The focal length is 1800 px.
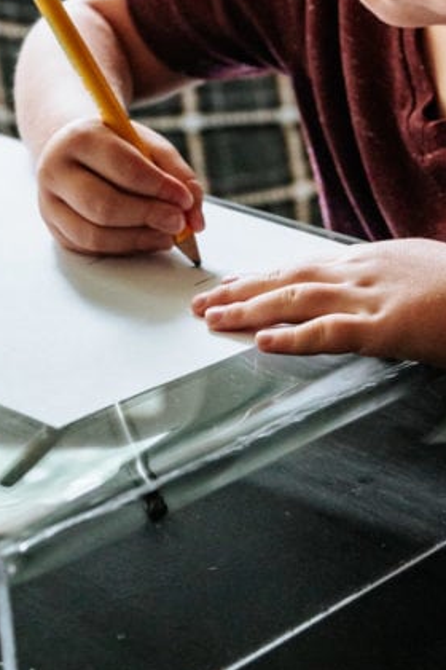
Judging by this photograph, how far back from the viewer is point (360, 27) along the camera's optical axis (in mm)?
1130

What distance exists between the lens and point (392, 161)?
3.69ft

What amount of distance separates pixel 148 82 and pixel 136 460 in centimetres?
59

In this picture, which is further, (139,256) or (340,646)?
(139,256)

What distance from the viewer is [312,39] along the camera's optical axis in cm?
116

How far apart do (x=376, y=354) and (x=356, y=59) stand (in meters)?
0.38

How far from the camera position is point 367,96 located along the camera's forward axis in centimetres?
113

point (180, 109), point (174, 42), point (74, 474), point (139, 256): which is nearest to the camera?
point (74, 474)

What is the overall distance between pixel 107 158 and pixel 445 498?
0.84 ft

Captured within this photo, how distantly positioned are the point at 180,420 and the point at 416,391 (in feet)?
0.40

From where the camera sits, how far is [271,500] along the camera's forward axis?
79 centimetres

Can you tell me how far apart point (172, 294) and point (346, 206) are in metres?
0.39

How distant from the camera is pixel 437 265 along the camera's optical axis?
2.70ft

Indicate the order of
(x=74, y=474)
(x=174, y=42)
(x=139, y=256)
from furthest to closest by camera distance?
(x=174, y=42), (x=139, y=256), (x=74, y=474)

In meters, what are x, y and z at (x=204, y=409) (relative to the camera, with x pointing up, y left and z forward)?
(-0.03, 0.01, 0.75)

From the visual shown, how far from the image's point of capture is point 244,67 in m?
1.27

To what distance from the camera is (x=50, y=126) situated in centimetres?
109

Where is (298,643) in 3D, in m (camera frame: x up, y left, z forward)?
(-0.12, -0.03, 0.73)

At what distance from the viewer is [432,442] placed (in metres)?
0.83

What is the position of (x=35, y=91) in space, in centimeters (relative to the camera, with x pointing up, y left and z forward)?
(16, 12, 116)

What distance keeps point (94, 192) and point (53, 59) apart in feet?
0.94

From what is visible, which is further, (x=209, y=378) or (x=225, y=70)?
(x=225, y=70)

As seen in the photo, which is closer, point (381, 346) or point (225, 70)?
point (381, 346)
